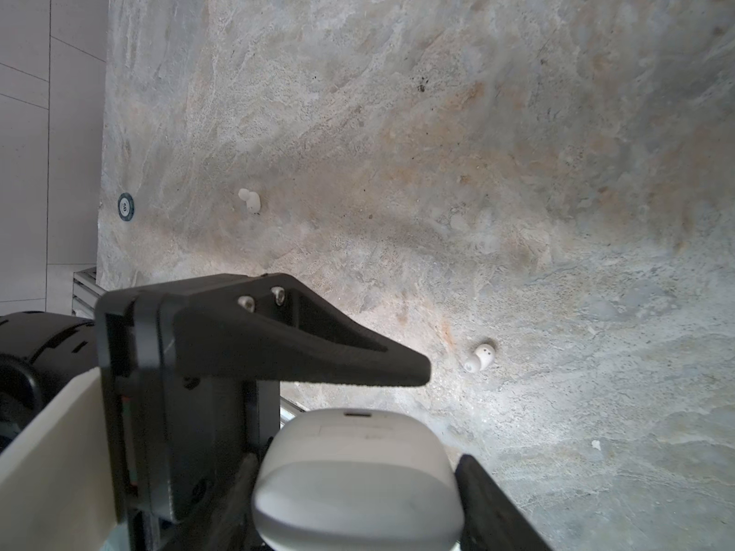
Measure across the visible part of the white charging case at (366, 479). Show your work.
Actual size ~ 5.2 cm
Opposite edges: (256, 479), (455, 479)
Size in pixels = 455 - 256 = 199 px
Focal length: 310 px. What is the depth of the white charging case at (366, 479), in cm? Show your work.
Distance = focal length * actual size / size in pixels = 310 * 5.2 / 199 = 8.1 cm
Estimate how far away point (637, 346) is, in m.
0.215
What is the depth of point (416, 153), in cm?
27.4
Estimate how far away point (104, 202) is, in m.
0.520
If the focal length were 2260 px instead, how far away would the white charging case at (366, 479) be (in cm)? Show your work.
Distance = focal length * actual size / size in pixels = 2260 * 5.2 / 199 = 59.1 cm
